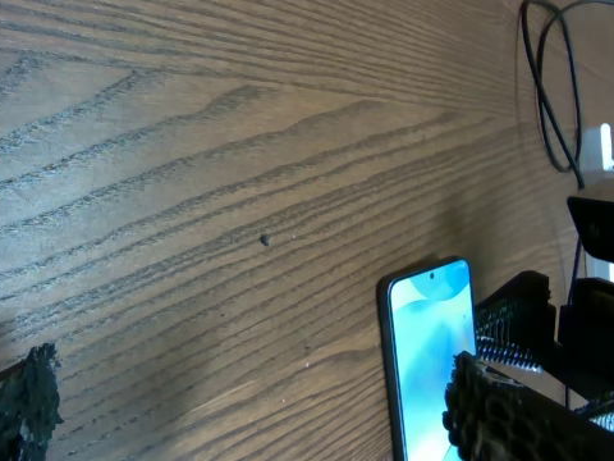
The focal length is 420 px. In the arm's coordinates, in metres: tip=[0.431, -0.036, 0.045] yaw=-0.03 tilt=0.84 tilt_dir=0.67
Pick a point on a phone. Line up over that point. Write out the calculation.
Phone: pixel (424, 346)
Going straight down, the gripper lands at: (144, 337)
Gap right in the image ≈ 0.166 m
Gap up in the image ≈ -0.024 m
Image right, in the arm's axes = (cos(yaw), sin(yaw)) = (cos(-0.03), sin(-0.03)) = (1.000, -0.030)
Image up, in the arm's axes = (-sin(yaw), cos(yaw)) = (0.030, 1.000)
Move = gap right * image right + gap up * image up = 0.166 * (1.000, -0.030) + (-0.024) * (0.030, 1.000) = (0.165, -0.029) m
New position = tip + move = (0.431, -0.036) + (0.165, -0.029) = (0.596, -0.065) m
Length of the move = sqrt(0.165^2 + (-0.029)^2) = 0.168 m
Lined up before moving (within 0.02 m)? 0.168 >= 0.02, so no
